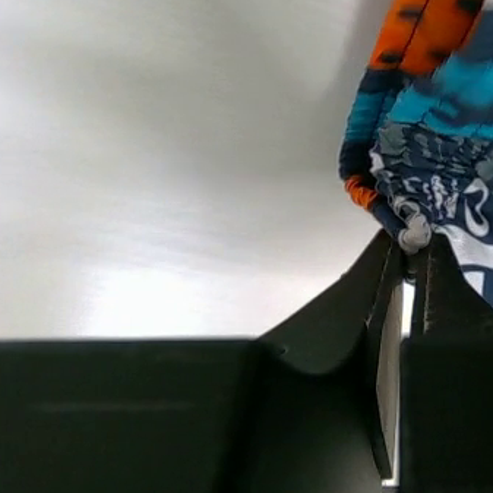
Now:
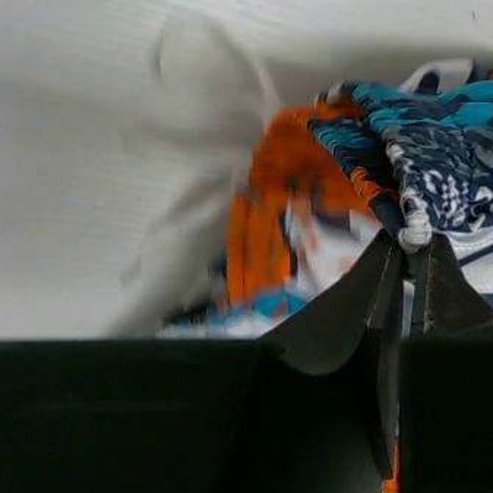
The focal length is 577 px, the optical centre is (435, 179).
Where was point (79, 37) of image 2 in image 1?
out of view
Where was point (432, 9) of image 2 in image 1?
out of view
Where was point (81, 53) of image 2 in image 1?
out of view
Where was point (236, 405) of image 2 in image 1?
on the gripper
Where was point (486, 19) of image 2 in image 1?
out of view
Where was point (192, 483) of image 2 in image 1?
on the gripper
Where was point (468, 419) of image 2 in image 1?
on the gripper
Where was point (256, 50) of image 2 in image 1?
out of view
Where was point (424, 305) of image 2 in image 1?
on the gripper
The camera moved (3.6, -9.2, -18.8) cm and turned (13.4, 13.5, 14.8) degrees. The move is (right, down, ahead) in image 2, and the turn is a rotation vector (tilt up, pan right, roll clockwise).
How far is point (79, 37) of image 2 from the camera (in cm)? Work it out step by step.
Same point in image 1: out of view, so can't triangulate
Depth ≈ 20.8 cm
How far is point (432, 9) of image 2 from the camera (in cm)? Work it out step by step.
Same point in image 1: out of view, so can't triangulate
Depth ≈ 27.7 cm
